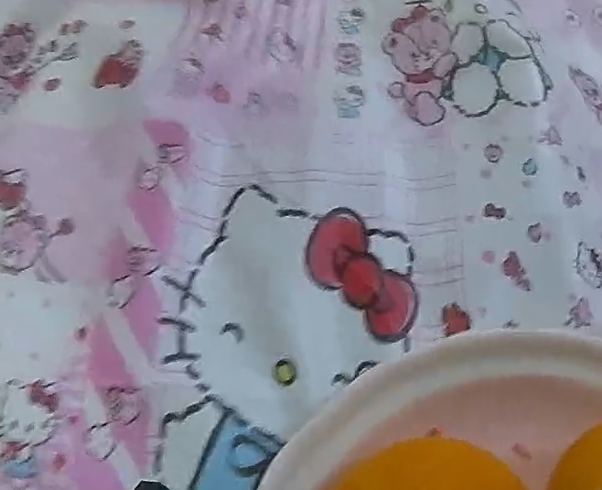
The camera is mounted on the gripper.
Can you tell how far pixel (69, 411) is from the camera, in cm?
Close to 17.8 centimeters.
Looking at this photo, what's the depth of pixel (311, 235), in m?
It's about 0.226 meters away.
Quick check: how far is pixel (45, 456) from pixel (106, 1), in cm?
It's about 24.5 centimeters.
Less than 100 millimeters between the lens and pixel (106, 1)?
no
